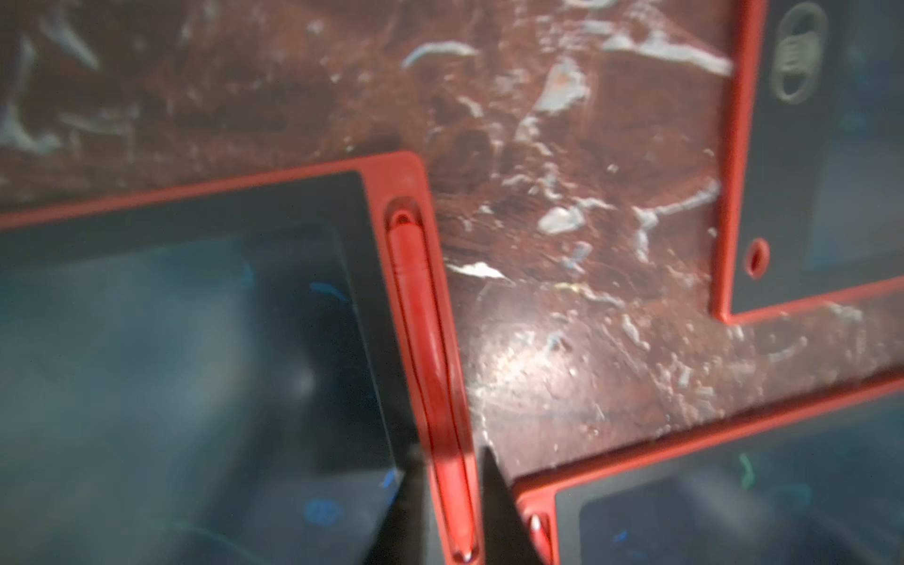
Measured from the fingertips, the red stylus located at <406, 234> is 0.06 m away.
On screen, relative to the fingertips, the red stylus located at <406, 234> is higher.
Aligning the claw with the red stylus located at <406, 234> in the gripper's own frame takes 0.01 m left and 0.06 m up.
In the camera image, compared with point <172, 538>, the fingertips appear higher.
